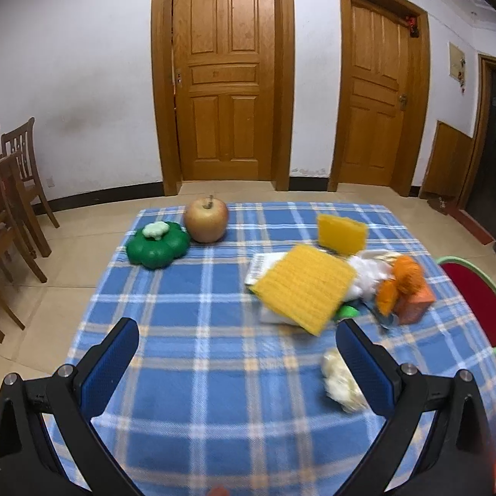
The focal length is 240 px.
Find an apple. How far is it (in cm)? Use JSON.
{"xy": [206, 216], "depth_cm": 32.4}
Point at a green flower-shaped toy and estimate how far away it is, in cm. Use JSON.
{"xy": [158, 243], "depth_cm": 31.1}
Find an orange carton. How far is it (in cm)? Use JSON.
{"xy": [410, 307], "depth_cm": 20.3}
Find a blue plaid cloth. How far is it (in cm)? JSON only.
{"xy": [219, 396], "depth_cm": 17.6}
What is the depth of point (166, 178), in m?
1.706
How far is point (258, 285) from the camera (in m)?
0.233
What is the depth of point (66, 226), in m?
1.491
